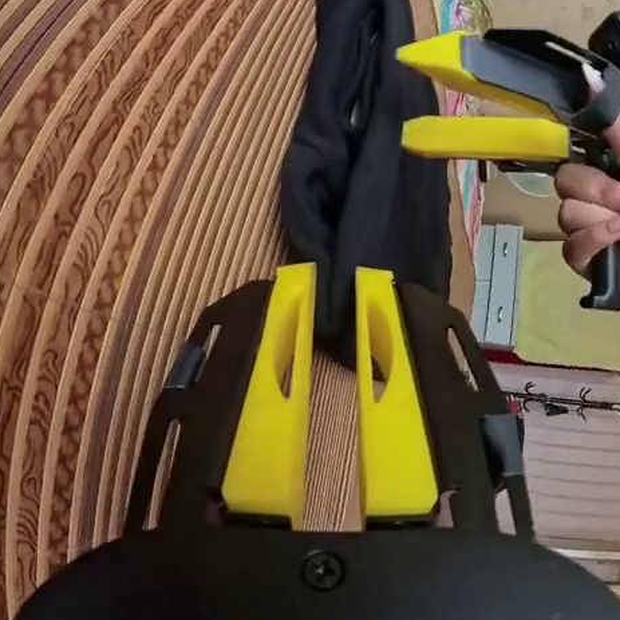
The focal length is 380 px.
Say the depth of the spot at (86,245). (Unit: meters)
0.109 m.
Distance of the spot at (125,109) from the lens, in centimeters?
11.0 cm.
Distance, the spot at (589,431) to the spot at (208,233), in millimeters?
3073 mm.
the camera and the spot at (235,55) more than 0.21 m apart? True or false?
False.
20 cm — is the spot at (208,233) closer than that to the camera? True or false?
True.
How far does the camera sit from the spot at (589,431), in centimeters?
221.6 cm.
